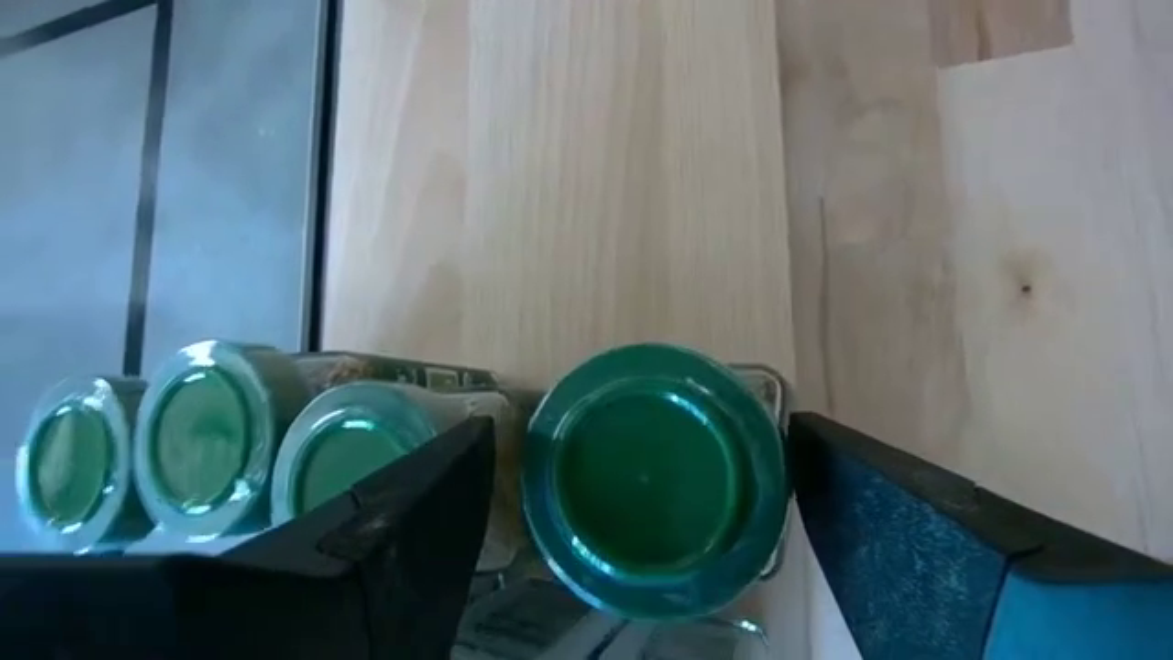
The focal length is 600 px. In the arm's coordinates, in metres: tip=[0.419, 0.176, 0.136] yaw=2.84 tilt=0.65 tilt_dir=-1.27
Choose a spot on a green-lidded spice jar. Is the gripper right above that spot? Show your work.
Green-lidded spice jar: pixel (655, 466)
Spot straight below the gripper: (645, 437)
Error right in the picture ≈ 0.006 m
Error up in the picture ≈ -0.005 m
Picture right, in the arm's axes = (cos(yaw), sin(yaw)) = (cos(2.84), sin(2.84)) = (-0.955, 0.297)
Picture up, in the arm's axes = (-sin(yaw), cos(yaw)) = (-0.297, -0.955)
Move = error right × picture right + error up × picture up = 0.006 × (-0.955, 0.297) + (-0.005) × (-0.297, -0.955) = (-0.004, 0.007) m
New position = tip + move = (0.419, 0.176) + (-0.004, 0.007) = (0.415, 0.183) m
Length of the move = √((-0.004)² + 0.007²) = 0.008 m
Lined up (within 0.02 m)? 0.008 < 0.02, so yes
